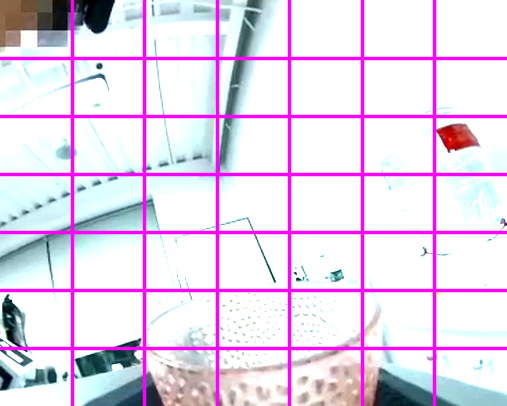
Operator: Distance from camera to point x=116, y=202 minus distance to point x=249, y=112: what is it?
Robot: 0.71 metres
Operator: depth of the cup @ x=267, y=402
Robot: 0.03 metres
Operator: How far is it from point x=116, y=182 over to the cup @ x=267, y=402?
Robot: 3.30 metres
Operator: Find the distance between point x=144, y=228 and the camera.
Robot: 2.67 metres
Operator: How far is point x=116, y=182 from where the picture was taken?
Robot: 2.71 metres
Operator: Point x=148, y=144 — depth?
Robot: 2.46 metres
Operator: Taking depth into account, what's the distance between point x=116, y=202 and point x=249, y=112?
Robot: 2.06 metres
